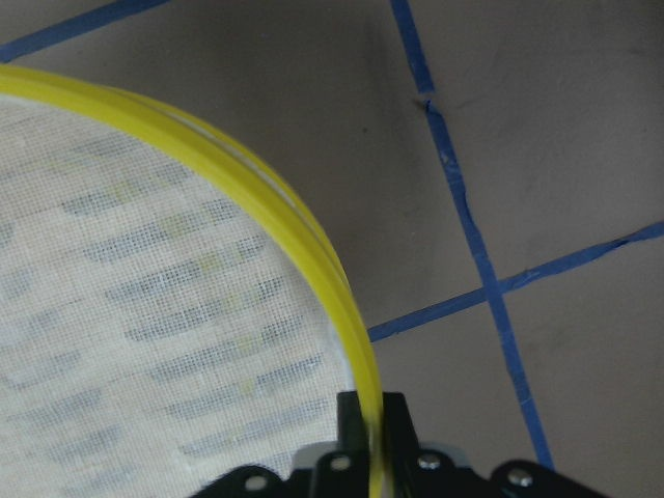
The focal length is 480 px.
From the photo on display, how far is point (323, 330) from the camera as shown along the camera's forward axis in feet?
0.541

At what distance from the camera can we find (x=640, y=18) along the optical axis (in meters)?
0.284

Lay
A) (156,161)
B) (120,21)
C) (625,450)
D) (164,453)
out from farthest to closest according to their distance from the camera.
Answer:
(625,450), (120,21), (164,453), (156,161)

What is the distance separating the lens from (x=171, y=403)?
0.172m

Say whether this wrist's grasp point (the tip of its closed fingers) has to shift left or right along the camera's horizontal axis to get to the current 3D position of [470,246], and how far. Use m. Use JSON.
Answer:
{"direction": "right", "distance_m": 0.075}

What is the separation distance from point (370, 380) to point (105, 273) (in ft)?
0.312

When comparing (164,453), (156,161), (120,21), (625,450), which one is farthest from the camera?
(625,450)

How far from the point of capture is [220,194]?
15.2 centimetres

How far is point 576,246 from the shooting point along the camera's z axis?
309mm

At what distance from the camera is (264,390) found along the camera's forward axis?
0.562 feet

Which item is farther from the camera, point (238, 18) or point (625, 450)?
point (625, 450)

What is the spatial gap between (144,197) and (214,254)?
2.8cm

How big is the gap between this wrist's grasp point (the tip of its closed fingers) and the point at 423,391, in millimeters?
174

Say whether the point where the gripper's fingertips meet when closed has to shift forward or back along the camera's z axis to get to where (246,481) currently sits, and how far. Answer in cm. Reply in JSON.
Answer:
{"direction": "back", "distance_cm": 5.6}

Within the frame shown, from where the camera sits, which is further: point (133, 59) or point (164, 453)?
point (133, 59)

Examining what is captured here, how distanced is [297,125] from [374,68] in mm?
56

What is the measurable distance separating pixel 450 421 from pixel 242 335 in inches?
8.46

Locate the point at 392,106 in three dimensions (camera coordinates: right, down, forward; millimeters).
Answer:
(36, -86, 288)

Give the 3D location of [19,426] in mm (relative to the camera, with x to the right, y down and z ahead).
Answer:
(-113, 63, 172)

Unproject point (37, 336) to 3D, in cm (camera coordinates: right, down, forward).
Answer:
(-10.2, 3.0, 16.5)

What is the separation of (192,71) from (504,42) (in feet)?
0.603

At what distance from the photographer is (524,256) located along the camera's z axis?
30.9 centimetres

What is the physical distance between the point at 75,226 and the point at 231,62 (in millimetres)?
161

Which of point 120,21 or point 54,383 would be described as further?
point 120,21

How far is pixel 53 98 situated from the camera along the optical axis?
112 mm

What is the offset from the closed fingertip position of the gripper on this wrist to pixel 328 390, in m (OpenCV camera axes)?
(-0.014, -0.009, 0.008)

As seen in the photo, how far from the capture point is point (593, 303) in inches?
12.48
